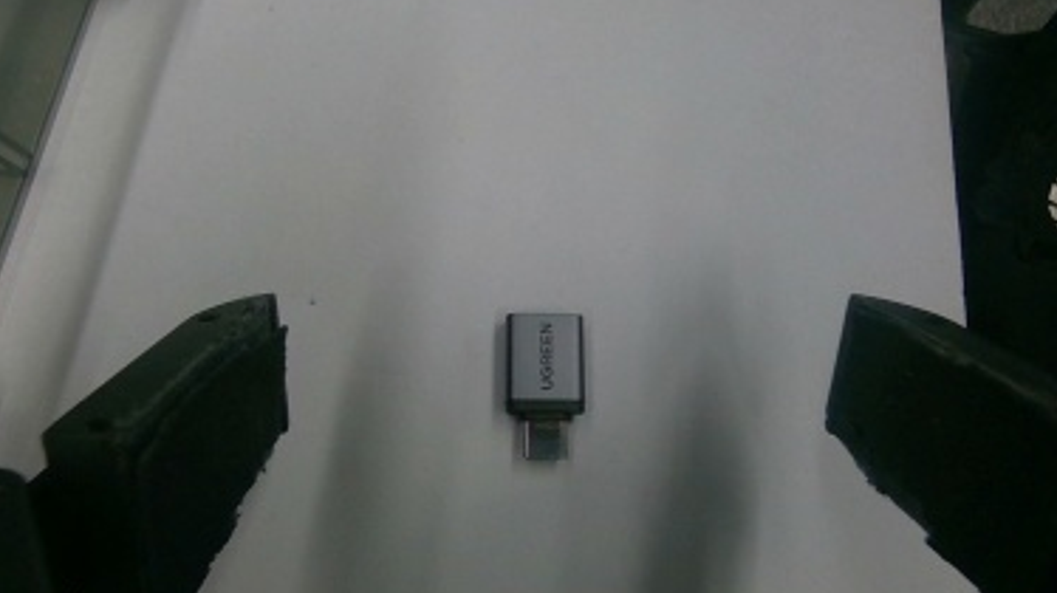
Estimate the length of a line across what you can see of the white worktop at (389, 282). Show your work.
Real size ≈ 19.4 cm
Edges: (7, 282), (959, 282)
Apparent size = 959 − 7 = 952 px
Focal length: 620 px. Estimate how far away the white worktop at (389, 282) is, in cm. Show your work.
Distance from the camera = focal length × real size ÷ apparent size = 620 × 19.4 ÷ 952 = 12.6 cm
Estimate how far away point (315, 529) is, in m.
0.111
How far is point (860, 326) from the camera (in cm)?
8.3
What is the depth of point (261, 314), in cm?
8.4
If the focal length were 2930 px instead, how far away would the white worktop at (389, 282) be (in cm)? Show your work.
Distance from the camera = focal length × real size ÷ apparent size = 2930 × 19.4 ÷ 952 = 59.7 cm
